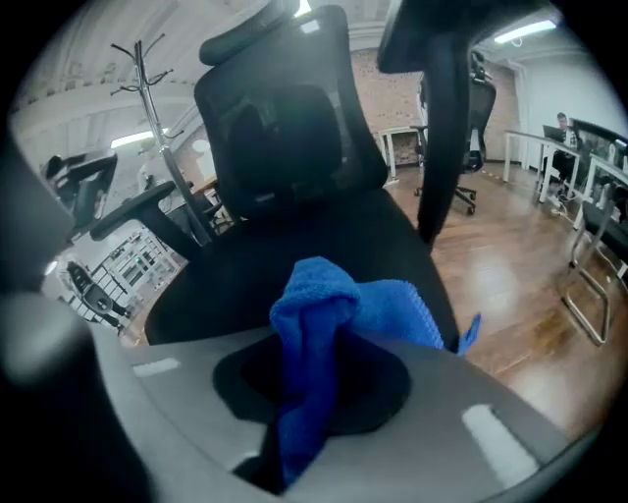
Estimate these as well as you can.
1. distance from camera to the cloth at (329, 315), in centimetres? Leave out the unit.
8.2
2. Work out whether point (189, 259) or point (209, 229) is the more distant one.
point (209, 229)
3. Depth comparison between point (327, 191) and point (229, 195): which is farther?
point (229, 195)
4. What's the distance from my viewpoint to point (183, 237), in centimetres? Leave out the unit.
32.2
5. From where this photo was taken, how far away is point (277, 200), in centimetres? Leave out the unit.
38.9
